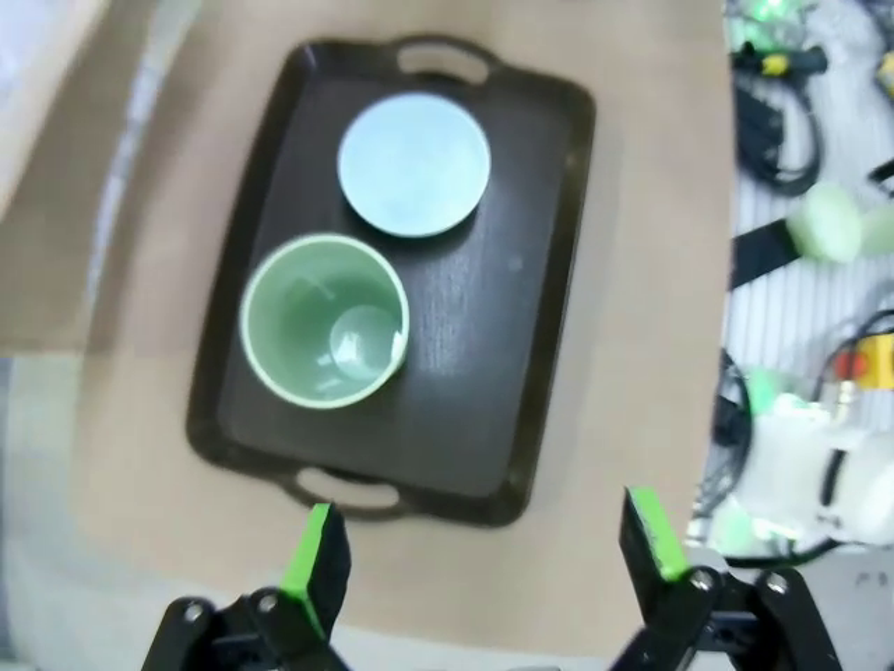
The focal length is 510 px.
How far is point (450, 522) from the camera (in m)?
0.390
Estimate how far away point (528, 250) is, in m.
0.421
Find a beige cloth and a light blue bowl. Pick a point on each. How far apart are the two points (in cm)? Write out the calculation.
Beige cloth: pixel (541, 583), depth ≈ 40.3 cm
Light blue bowl: pixel (414, 154), depth ≈ 37.0 cm
Offset across the image ≈ 36.9 cm
Depth offset = 40.3 - 37.0 = 3.3 cm
Total distance = √(offset across the image² + depth offset²) = √(36.9² + 3.3²) = 37.0 cm
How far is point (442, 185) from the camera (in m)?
0.368
